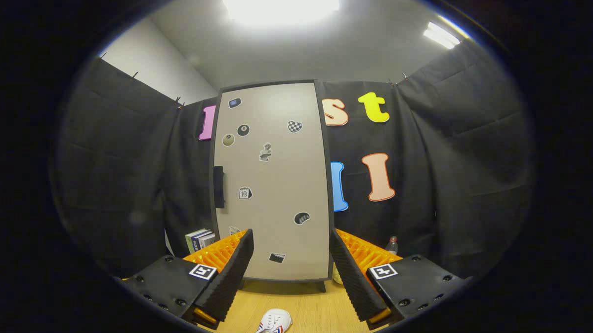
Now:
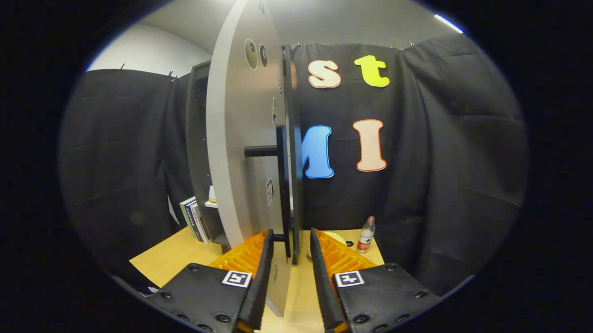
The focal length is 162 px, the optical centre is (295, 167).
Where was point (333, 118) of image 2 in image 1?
[344, 154]
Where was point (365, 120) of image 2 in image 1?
[372, 154]
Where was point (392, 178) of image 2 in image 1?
[401, 205]
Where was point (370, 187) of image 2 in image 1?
[382, 215]
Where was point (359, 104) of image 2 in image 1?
[365, 140]
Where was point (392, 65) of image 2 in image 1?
[390, 100]
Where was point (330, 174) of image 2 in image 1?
[345, 207]
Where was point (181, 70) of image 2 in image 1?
[188, 98]
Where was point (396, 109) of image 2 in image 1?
[397, 141]
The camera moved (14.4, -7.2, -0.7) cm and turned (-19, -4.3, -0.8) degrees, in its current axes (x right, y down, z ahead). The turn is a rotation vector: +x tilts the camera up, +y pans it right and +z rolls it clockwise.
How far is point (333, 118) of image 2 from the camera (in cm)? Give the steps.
Same point in image 1: (344, 154)
Lens distortion: too large to triangulate
Depth by eye ≈ 80.7 cm
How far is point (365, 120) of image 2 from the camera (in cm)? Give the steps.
Same point in image 1: (372, 154)
Lens distortion: too large to triangulate
Depth by eye ≈ 76.1 cm
